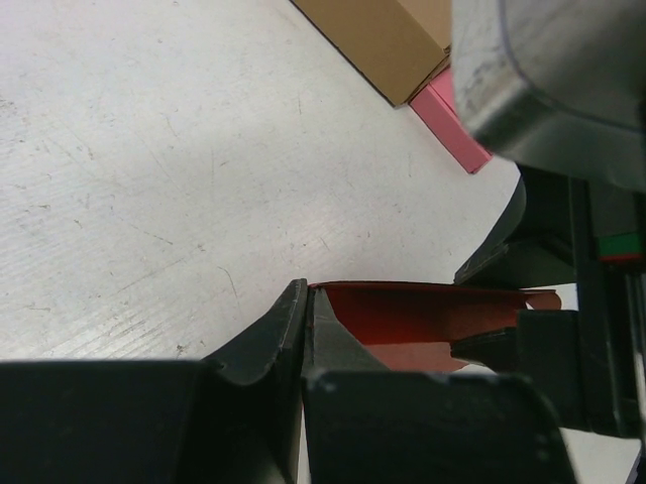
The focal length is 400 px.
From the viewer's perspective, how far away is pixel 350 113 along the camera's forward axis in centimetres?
31.4

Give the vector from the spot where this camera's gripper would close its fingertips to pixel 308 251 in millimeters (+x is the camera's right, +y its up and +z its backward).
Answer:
(-3, 14, -109)

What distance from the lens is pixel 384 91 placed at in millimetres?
331

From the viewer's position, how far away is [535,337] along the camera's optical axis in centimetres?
11.8

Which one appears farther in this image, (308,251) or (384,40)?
(384,40)

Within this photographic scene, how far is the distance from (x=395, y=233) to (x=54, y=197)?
0.703 ft

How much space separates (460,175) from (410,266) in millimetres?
108

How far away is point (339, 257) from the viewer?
0.266 meters

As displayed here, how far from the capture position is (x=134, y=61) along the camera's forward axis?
0.253 m

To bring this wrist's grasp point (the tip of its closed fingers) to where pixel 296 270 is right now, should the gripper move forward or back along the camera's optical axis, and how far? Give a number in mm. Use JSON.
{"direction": "forward", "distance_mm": 102}

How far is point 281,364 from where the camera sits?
7.6 centimetres

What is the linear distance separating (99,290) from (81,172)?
2.68 inches

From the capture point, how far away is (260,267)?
0.795ft

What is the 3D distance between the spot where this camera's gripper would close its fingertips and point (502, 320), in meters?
0.099

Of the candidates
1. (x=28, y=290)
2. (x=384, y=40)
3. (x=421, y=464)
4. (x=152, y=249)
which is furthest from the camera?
(x=384, y=40)

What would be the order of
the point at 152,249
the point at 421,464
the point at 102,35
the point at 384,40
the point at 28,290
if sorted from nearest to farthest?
1. the point at 421,464
2. the point at 28,290
3. the point at 152,249
4. the point at 102,35
5. the point at 384,40

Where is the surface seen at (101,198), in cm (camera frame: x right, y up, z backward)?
(-12.1, 2.7, -21.8)

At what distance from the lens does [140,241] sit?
0.219m

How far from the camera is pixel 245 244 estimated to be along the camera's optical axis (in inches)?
9.57

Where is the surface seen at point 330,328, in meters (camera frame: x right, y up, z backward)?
(0.002, -0.020, -0.098)

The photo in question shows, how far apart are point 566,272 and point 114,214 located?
0.224 meters

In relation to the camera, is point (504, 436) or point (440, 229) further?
point (440, 229)

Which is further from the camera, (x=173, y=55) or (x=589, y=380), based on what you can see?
(x=173, y=55)

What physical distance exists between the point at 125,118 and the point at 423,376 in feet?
0.844

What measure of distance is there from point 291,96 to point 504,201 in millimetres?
208

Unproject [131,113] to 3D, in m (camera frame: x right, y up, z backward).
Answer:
(-0.116, 0.082, -0.241)

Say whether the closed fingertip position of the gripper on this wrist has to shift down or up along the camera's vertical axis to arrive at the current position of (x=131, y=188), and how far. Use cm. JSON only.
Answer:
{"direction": "up", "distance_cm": 5.1}
